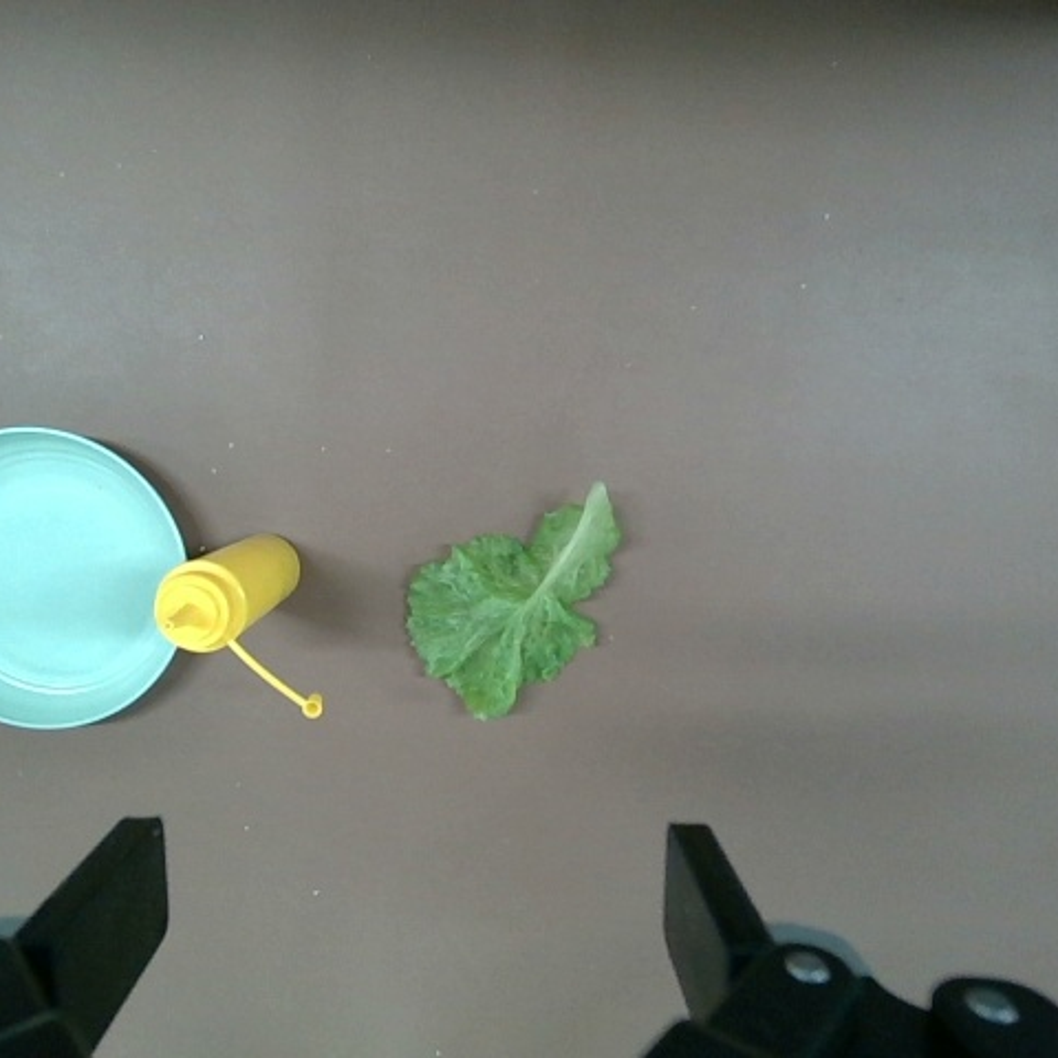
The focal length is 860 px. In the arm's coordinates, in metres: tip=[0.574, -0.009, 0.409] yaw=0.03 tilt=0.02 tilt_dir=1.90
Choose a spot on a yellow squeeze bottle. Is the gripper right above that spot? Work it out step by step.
Yellow squeeze bottle: at (212, 596)
Spot straight below the gripper: (461, 568)
Error right in the image ≈ -0.121 m
Error up in the image ≈ 0.007 m, after correcting for the viewing angle (in raw pixels, the point is below the landing spot)
Image right, in the arm's axes = (cos(yaw), sin(yaw)) = (cos(0.03), sin(0.03)) = (1.000, 0.030)
Image up, in the arm's axes = (-sin(yaw), cos(yaw)) = (-0.030, 1.000)
Move = error right × image right + error up × image up = -0.121 × (1.000, 0.030) + 0.007 × (-0.030, 1.000) = (-0.121, 0.003) m
New position = tip + move = (0.574, -0.009) + (-0.121, 0.003) = (0.453, -0.006) m
Length of the move = √((-0.121)² + 0.003²) = 0.121 m
Lined up (within 0.02 m)? 0.121 ≥ 0.02, so no
